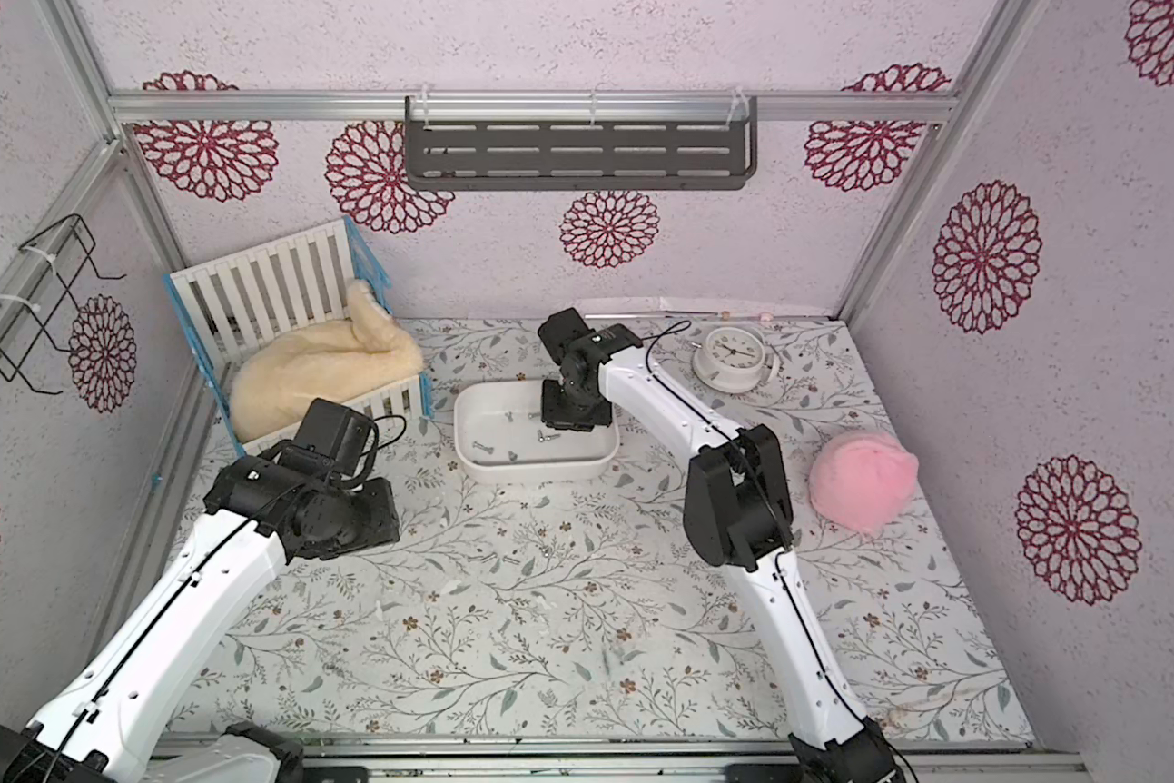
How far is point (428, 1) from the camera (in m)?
0.87
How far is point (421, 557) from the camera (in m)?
0.95
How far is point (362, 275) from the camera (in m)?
1.12
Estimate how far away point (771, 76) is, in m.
0.94
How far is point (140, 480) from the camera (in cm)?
108.0
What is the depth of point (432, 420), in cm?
110.1
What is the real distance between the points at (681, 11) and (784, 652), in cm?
78.1
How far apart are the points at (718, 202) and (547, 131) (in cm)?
34.3
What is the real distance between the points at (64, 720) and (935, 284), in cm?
118.5
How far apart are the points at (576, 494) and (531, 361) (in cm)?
27.4
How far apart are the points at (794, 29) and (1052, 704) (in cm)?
90.2
